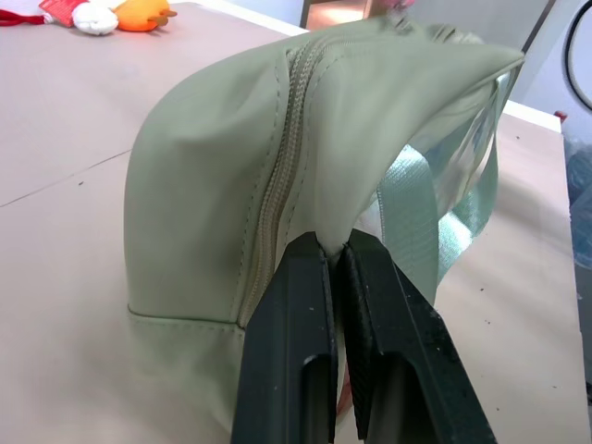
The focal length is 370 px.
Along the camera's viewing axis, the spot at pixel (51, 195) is 25.9 centimeters out.
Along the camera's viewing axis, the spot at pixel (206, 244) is 11.5 centimeters out.
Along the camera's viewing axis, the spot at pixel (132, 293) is 13.5 centimeters out.
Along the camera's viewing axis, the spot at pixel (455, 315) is 24.6 centimeters out.
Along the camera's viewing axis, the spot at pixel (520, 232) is 34.3 centimeters out.
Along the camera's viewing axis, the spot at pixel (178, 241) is 11.5 centimeters out.
